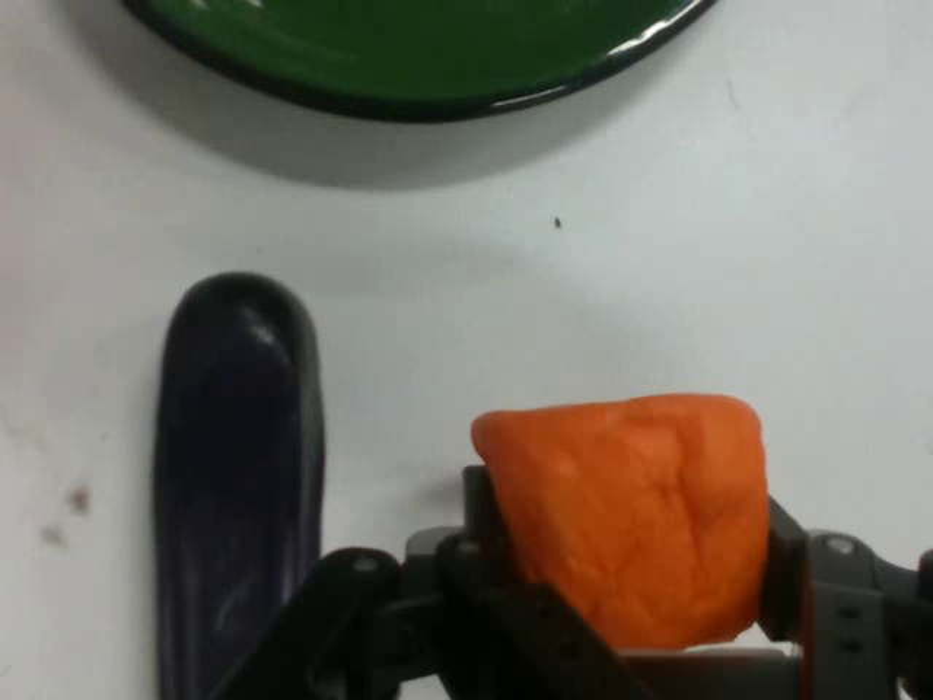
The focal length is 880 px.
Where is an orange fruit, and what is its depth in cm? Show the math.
Position in the image: (627, 512)
Endpoints: (510, 538), (767, 512)
Span in pixels = √((767 − 510)² + (538 − 512)²) = 258 px
Physical span ≈ 4.3 cm
Distance from the camera = focal length × physical span ÷ span in pixels = 880 × 4.3 ÷ 258 = 14.7 cm
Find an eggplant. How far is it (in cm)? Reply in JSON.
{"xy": [241, 468], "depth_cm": 20.8}
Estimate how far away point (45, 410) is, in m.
0.248
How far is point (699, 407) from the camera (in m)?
0.152
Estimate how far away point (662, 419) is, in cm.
15.0
